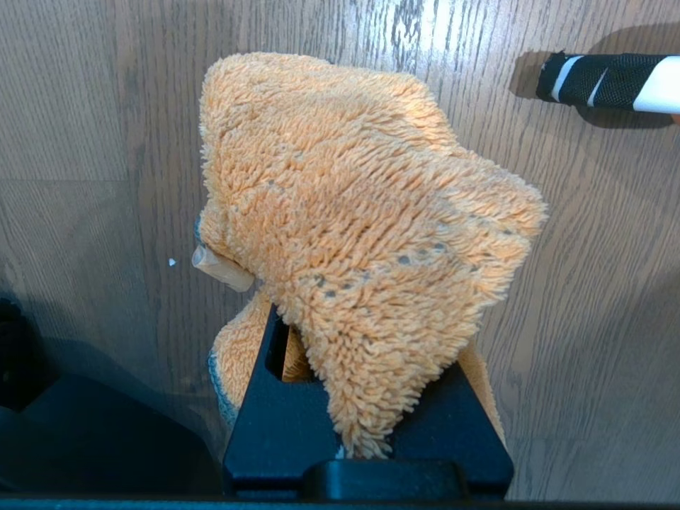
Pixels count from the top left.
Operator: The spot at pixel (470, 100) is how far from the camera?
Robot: Looks like 38.7 cm.
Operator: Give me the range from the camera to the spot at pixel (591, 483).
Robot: 59.1 cm, roughly.
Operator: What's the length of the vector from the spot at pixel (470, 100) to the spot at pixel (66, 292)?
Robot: It's about 43.4 cm.
